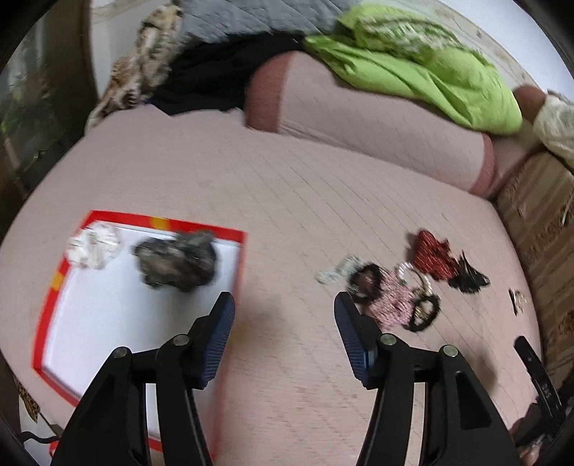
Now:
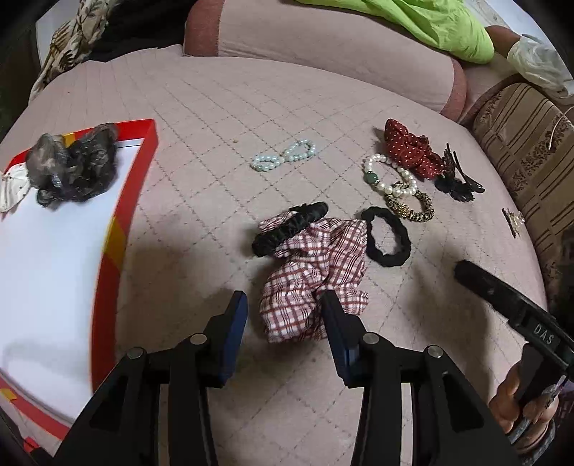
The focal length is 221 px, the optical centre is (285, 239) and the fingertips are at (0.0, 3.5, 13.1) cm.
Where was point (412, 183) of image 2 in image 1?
[428, 288]
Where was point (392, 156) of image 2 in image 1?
[417, 265]
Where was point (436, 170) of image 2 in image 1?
[450, 273]
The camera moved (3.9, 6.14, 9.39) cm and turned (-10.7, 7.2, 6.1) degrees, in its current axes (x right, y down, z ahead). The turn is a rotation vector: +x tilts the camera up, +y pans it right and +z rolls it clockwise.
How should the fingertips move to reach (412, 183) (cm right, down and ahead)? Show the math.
In image 1: (428, 288)
Lens distortion: too large to triangulate
Depth by eye: about 21.9 cm
Right of the camera: about 14.6 cm
Down from the camera: about -6.5 cm
From the fingertips = (right, down, depth) - fingertips = (14.6, -6.5, 21.9) - (0.0, 3.5, 13.1) = (14.6, -10.0, 8.8) cm
Between the fingers? no
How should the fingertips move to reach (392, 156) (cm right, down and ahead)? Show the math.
In image 1: (417, 265)
Lens distortion: too large to triangulate
Depth by eye: about 22.6 cm
Right of the camera: about 12.6 cm
Down from the camera: about -9.8 cm
From the fingertips = (right, down, depth) - fingertips = (12.6, -9.8, 22.6) - (0.0, 3.5, 13.1) = (12.6, -13.3, 9.5) cm
Between the fingers? no
